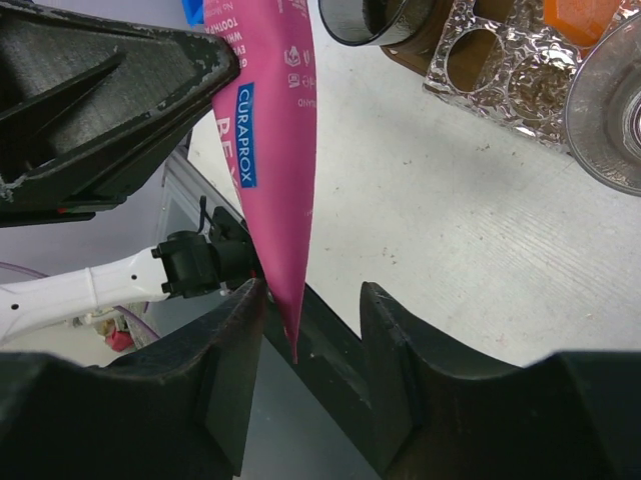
Find the depth of the pink tube located at (271, 130). Say it as you would aloud.
Answer: twelve centimetres
please estimate depth for the spot at pixel (29, 308)
Say it as you would aloud.
Answer: forty-two centimetres
Tell me the distance from the viewpoint to the spot at pixel (423, 393). Say it as you would aloud.
Answer: six centimetres
When you look at this picture and think about how far things are from the camera, which would you say is nearer, the spot at pixel (119, 140) or the spot at pixel (625, 224)?
Answer: the spot at pixel (119, 140)
how far away is the spot at pixel (455, 437) from the camera in this shot
Say it as you would aloud.
Answer: five centimetres
distance the pink tube located at (271, 130) and the spot at pixel (29, 308)
Say it as you would aloud.
Answer: forty-three centimetres
Is the spot at pixel (205, 93) at less than 7 centimetres from the camera?
Answer: no
